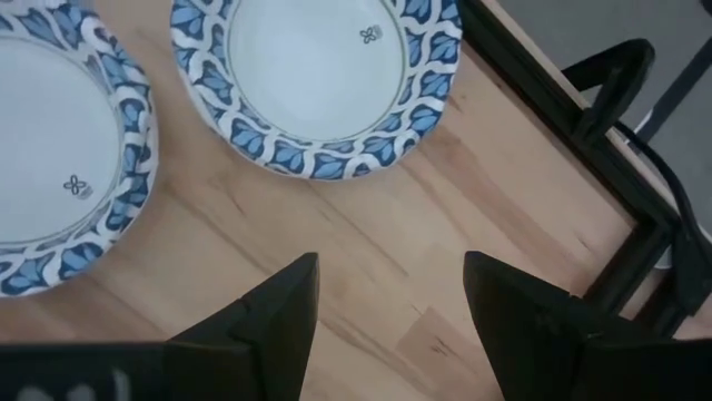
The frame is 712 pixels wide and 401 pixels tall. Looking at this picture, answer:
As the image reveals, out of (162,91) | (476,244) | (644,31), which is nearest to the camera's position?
(162,91)

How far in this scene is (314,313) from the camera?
9.8cm

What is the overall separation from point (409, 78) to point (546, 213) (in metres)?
0.17

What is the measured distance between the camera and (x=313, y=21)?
26.6 cm

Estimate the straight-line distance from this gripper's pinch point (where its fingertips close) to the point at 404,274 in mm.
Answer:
186

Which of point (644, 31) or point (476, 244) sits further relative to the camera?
point (644, 31)

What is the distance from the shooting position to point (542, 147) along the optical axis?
0.31 m

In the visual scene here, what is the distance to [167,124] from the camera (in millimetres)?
256

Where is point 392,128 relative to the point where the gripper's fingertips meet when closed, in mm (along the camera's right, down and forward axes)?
(14, -69, 142)

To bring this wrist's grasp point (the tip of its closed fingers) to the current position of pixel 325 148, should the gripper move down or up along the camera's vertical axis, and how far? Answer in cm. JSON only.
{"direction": "up", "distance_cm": 5.5}

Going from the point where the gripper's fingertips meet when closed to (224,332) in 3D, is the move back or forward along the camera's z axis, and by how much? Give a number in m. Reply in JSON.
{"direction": "back", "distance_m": 0.049}

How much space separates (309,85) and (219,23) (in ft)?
0.23

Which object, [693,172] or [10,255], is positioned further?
[693,172]

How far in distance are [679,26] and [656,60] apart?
165 mm

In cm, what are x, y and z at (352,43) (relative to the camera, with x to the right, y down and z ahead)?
(-0.3, -12.0, 27.3)

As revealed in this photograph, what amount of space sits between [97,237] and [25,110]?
0.11 meters

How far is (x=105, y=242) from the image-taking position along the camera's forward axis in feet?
0.68

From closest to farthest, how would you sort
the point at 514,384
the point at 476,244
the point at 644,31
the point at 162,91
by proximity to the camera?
the point at 514,384, the point at 162,91, the point at 476,244, the point at 644,31

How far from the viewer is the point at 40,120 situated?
0.763 feet

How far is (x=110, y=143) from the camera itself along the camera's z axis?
0.785ft

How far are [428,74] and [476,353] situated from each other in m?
0.23

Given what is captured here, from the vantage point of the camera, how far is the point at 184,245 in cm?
25.9

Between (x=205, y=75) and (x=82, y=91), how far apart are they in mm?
91

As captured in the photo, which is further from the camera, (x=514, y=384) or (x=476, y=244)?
(x=476, y=244)

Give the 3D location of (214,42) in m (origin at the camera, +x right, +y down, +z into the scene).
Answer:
(-0.092, -0.102, 0.231)

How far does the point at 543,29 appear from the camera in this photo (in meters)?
1.24

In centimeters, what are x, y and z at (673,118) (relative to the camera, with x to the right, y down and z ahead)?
(119.5, -31.4, 134.5)
